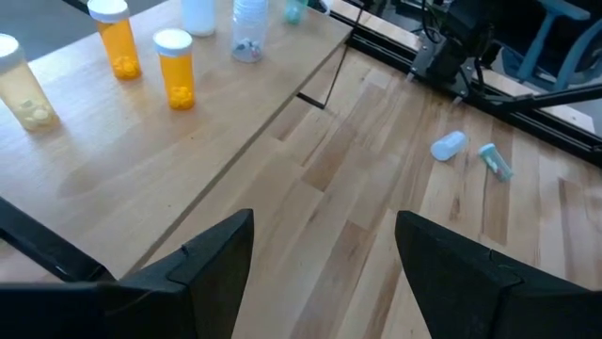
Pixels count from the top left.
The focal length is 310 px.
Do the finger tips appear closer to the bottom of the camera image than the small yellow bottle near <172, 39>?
Yes.
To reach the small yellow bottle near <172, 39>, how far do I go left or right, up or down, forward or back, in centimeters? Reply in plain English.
10.5 cm left, 7.1 cm up and 14.1 cm forward in the gripper frame.
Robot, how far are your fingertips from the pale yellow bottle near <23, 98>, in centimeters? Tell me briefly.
Looks like 22.7 cm.
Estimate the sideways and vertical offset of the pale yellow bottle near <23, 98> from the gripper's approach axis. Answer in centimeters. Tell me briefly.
Go 19.7 cm left and 3.3 cm up.
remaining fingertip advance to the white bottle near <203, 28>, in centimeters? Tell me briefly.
Around 25.7 cm forward.
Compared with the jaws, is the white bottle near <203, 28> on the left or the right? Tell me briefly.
Left, judging by the image.
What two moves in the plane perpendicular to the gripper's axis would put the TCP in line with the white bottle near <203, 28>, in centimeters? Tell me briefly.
Move 11.7 cm left and 8.9 cm up.
